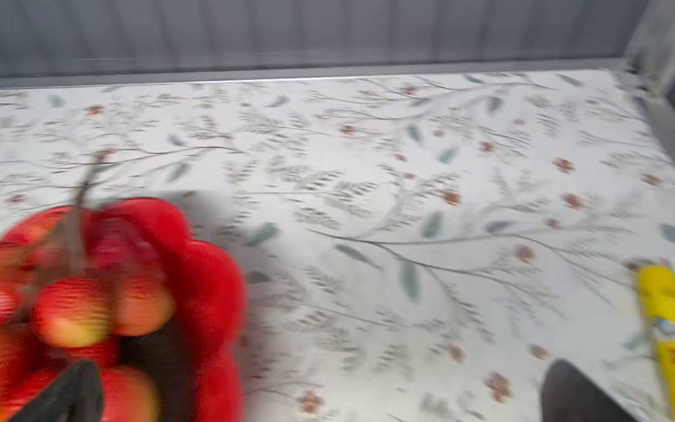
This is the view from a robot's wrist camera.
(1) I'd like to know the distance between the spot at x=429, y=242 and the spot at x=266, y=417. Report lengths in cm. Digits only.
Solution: 17.7
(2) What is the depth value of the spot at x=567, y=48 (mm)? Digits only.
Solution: 536
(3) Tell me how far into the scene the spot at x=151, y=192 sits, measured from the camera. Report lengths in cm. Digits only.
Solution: 42.9
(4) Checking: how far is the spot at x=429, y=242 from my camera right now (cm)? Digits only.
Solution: 38.8
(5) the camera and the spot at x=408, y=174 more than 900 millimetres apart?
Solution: nope
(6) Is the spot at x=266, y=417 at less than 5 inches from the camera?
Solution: nope
